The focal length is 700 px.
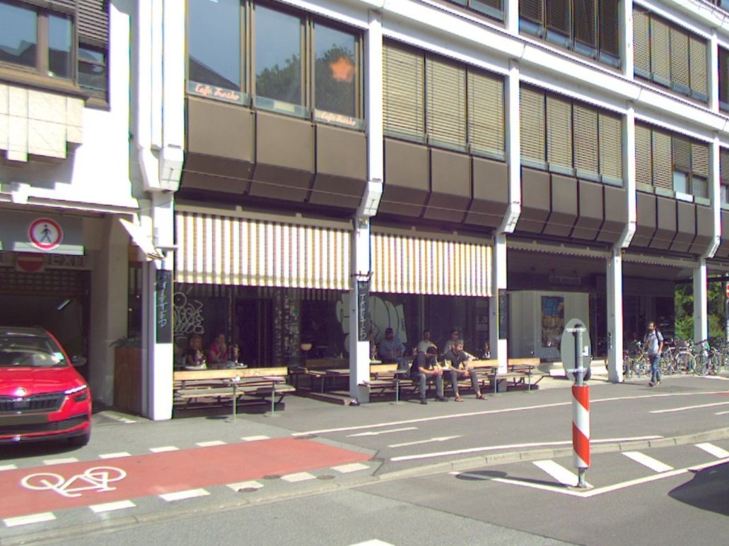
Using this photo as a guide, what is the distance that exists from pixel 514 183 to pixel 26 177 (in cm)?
993

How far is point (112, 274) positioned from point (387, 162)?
5.78m

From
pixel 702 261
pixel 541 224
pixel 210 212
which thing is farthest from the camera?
pixel 702 261

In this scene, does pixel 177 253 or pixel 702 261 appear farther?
pixel 702 261

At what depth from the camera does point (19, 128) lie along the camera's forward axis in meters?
11.0

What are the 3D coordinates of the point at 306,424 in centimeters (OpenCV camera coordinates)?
(-90, 234, 1133)

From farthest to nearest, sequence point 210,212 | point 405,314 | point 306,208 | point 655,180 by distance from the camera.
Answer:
point 655,180
point 405,314
point 306,208
point 210,212

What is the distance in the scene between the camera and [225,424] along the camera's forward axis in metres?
11.4

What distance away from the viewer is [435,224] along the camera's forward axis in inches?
630

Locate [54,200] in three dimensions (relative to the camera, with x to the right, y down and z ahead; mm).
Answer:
(-4756, -1062, 11608)

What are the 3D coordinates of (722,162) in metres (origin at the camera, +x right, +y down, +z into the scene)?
(11.55, -3.47, 21.72)

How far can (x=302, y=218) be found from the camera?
13785 millimetres

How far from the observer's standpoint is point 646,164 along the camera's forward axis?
64.3 ft

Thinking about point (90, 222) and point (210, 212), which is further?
point (90, 222)

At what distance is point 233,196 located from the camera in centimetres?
1305

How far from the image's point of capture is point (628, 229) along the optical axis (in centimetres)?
1886

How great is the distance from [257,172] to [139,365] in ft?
12.7

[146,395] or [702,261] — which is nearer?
[146,395]

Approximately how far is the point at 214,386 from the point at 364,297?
3.47 m

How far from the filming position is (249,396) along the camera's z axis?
46.9 feet

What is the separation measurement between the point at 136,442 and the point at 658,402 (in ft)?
32.0

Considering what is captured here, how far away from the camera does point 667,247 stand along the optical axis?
2055 cm

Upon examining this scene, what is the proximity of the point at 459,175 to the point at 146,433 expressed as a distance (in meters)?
8.31
